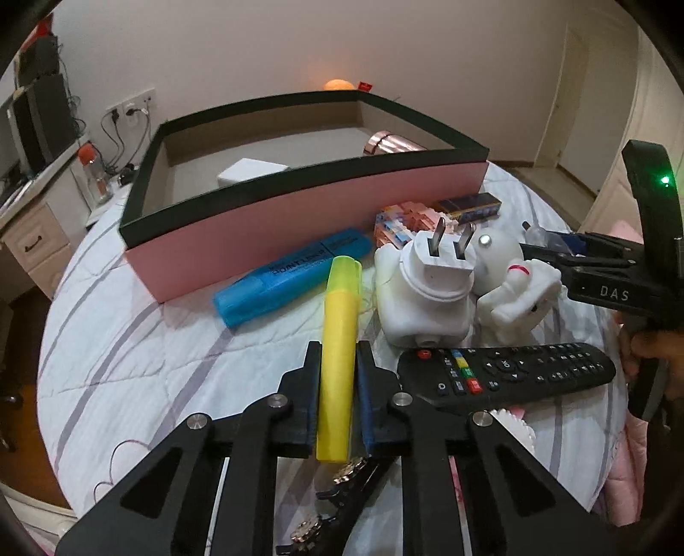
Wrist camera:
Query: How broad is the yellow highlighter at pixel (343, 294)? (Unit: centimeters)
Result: 1.3 cm
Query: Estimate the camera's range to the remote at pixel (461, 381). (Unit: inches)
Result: 3.8 in
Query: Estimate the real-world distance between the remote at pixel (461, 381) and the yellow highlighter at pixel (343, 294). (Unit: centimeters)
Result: 6.6 cm
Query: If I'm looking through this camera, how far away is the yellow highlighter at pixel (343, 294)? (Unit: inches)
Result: 4.7 in
